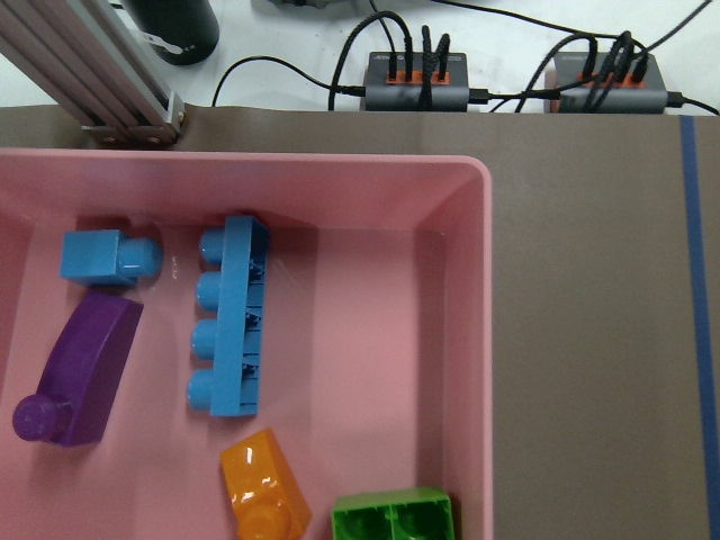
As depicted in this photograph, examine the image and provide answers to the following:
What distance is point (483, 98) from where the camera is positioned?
17.05 inches

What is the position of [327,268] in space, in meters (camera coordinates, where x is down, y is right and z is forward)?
(0.000, -0.024, 0.376)

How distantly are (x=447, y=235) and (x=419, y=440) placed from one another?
0.470ft

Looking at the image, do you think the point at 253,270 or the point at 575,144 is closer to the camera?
the point at 253,270

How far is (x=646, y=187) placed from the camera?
386 mm

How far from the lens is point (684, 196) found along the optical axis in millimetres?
385

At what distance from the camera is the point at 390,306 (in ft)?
1.212

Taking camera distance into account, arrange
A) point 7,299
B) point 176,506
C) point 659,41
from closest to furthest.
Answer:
point 176,506 < point 7,299 < point 659,41

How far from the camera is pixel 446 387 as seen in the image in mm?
356

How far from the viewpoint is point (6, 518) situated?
343 millimetres

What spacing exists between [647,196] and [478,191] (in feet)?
0.567

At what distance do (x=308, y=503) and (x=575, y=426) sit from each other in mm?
187

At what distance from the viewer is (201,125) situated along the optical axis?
39.8 cm

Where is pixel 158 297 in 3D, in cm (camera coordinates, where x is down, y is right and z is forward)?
(2.1, -14.6, 37.3)

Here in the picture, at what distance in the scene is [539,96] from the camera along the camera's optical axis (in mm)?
436

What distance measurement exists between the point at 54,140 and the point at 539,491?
1.427 feet

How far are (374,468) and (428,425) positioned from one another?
46mm

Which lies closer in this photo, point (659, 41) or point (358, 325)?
point (358, 325)

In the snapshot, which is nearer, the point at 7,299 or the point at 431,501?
the point at 431,501

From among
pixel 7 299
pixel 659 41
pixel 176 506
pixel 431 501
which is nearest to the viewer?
pixel 431 501

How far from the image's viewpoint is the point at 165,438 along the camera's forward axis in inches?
13.98

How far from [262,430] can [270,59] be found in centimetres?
36.2

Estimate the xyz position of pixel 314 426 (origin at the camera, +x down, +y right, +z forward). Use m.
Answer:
(0.108, -0.032, 0.355)
